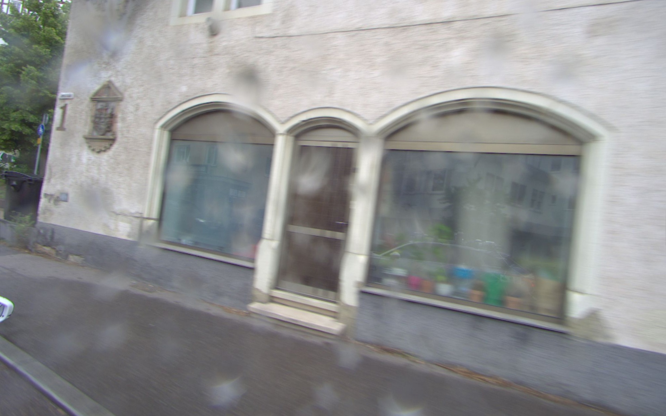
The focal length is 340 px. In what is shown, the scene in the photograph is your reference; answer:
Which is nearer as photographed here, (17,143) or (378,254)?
(378,254)

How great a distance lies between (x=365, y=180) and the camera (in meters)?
4.14

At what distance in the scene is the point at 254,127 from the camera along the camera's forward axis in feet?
16.2

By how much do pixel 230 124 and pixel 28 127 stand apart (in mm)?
13707

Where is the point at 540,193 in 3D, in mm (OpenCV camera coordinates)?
(2378, -269, 3948)

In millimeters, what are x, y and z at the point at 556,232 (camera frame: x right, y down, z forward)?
(2459, 164, 3792)

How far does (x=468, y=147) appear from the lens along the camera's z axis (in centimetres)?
389

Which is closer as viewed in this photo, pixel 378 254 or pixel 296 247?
pixel 378 254

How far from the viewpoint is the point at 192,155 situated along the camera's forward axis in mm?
5995

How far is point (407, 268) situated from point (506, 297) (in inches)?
44.8

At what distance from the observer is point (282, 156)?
4.61 m

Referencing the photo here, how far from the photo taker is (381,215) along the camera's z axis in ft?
14.5

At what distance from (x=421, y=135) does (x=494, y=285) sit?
184 centimetres

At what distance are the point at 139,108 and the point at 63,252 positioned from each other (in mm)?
2946

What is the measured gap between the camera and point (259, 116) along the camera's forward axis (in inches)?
189

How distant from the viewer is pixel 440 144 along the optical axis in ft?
13.0

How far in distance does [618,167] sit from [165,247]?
578 cm

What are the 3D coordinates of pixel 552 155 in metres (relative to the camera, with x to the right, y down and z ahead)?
(2.22, -0.61, 3.48)

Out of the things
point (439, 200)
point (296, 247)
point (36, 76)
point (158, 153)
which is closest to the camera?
point (439, 200)

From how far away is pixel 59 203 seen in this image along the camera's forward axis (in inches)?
250

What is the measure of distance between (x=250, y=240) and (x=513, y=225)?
12.1 feet

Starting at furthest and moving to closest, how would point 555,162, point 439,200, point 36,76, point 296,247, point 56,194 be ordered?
point 36,76
point 56,194
point 296,247
point 439,200
point 555,162

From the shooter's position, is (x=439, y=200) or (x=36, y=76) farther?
(x=36, y=76)
